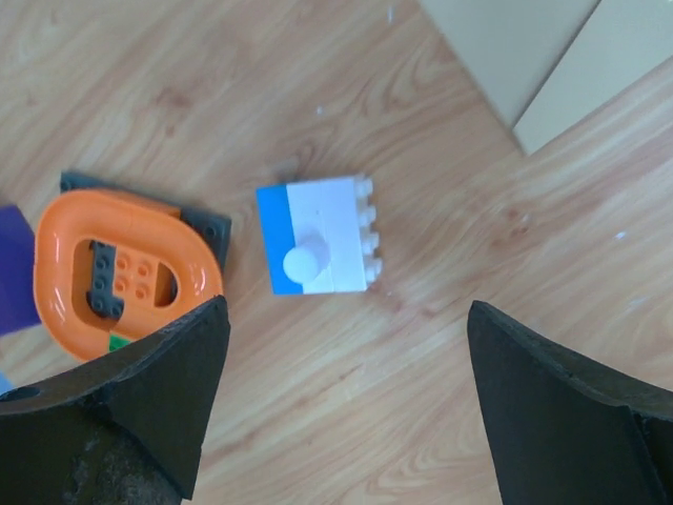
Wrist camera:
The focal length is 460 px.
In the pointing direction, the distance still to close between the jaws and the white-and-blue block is 97 mm.
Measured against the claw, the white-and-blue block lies left.
